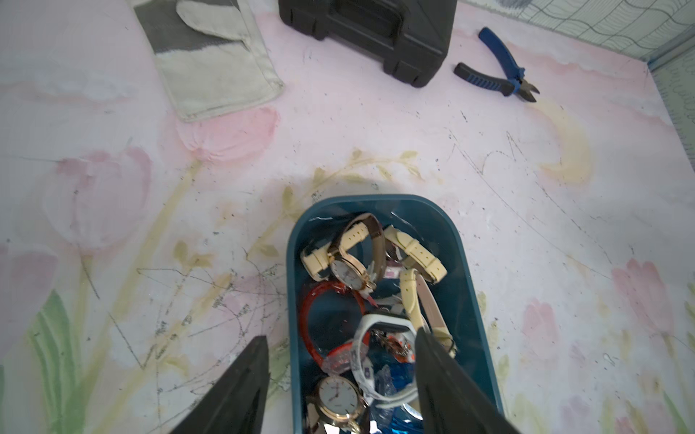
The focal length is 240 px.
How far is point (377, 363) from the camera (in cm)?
23.6
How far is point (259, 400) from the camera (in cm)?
8.7
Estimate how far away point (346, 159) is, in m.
0.31
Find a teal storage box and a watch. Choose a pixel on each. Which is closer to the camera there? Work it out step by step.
Teal storage box: pixel (406, 211), depth ~ 24.8 cm
Watch: pixel (348, 270), depth ~ 21.0 cm
Depths: 21.0 < 24.8
Closer: watch
